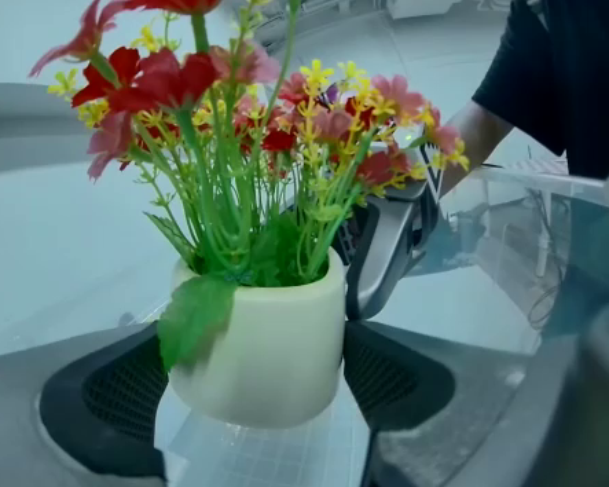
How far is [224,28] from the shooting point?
1.09 metres

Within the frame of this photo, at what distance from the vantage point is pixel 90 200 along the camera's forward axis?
0.40 m

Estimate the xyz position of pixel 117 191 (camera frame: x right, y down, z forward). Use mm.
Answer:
(-608, -160, 499)

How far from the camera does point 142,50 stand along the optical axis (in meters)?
0.42

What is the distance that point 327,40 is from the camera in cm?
213.5

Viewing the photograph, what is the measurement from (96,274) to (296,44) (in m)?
3.46

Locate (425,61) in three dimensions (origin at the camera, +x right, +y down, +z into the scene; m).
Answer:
(1.768, -2.349, 2.076)

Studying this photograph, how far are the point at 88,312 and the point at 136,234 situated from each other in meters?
0.30

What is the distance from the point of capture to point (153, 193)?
0.65 m

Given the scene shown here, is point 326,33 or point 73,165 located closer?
point 73,165

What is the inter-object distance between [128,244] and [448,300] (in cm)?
91.5

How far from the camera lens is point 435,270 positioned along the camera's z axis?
57.4 centimetres

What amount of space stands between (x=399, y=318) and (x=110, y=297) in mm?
775

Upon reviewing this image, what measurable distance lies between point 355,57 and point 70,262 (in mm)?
3447

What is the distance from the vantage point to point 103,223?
44.8 centimetres

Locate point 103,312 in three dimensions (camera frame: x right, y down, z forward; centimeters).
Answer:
(-55.8, 22.2, 41.8)

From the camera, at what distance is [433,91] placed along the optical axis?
7.305 feet

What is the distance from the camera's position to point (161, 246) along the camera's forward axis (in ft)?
2.18

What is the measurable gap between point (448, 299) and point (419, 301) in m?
0.07
